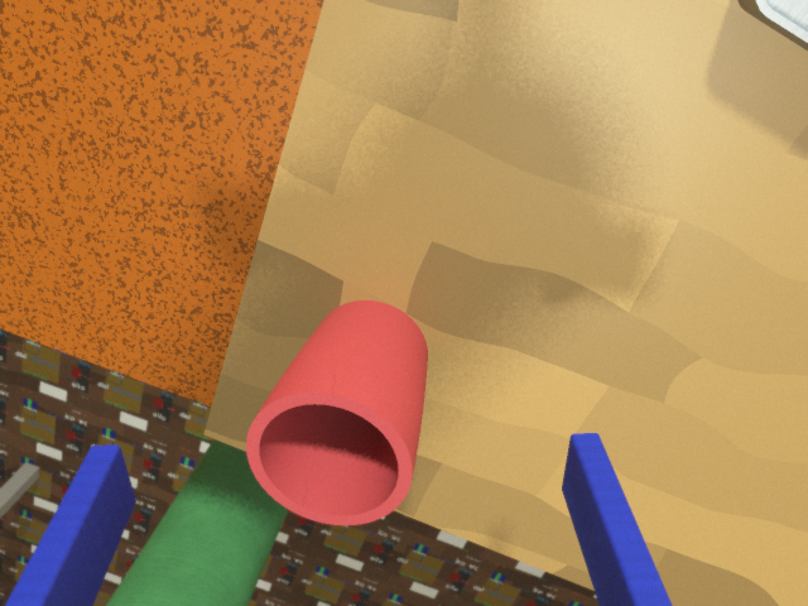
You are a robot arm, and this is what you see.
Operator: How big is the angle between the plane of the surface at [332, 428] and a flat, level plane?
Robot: approx. 86°
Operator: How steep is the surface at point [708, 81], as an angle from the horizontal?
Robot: approx. 0°
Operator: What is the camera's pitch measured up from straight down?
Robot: approx. 29°
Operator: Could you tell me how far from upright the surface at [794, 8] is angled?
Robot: approx. 90°
